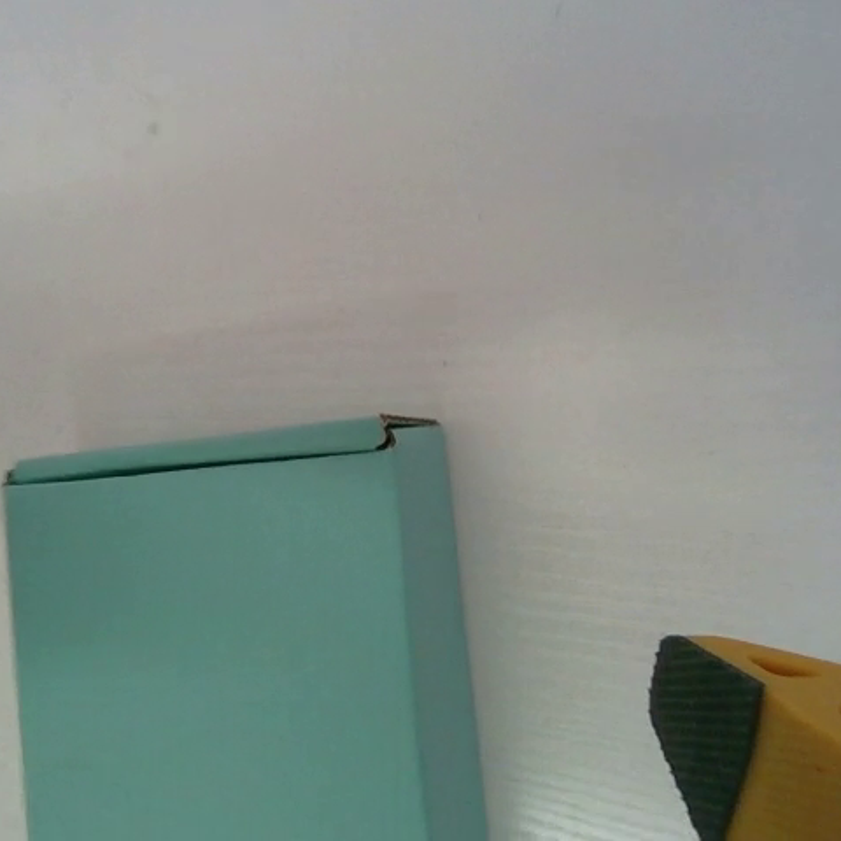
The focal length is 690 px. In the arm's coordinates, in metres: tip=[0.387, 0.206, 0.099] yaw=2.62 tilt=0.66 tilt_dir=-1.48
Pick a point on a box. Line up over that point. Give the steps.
Box: pixel (221, 640)
Where the gripper would land: (406, 623)
Offset right in the picture ≈ -0.040 m
Offset up in the picture ≈ -0.007 m
Picture right, in the arm's axes = (cos(yaw), sin(yaw)) = (cos(2.62), sin(2.62)) = (-0.867, 0.498)
Picture up, in the arm's axes = (-sin(yaw), cos(yaw)) = (-0.498, -0.867)
Move = offset right × picture right + offset up × picture up = -0.040 × (-0.867, 0.498) + (-0.007) × (-0.498, -0.867) = (0.038, -0.014) m
Goal = tip + move = (0.387, 0.206) + (0.038, -0.014) = (0.425, 0.192) m
Length of the move = √(0.038² + (-0.014)²) = 0.040 m
Lined up before the move (within 0.02 m)? 0.040 ≥ 0.02, so no
